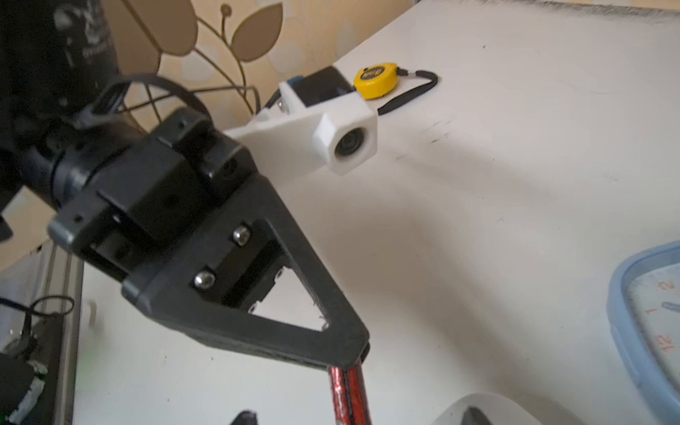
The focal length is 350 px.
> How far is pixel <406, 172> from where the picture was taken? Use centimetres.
34.9
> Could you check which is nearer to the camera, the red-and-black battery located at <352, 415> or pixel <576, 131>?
red-and-black battery located at <352, 415>
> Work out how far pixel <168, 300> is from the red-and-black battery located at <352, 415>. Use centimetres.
8.2
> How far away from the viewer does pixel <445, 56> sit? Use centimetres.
47.8
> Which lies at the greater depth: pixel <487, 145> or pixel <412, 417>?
pixel <487, 145>
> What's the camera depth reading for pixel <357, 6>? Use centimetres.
66.3
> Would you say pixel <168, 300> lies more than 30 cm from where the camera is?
no
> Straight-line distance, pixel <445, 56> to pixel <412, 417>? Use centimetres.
43.0
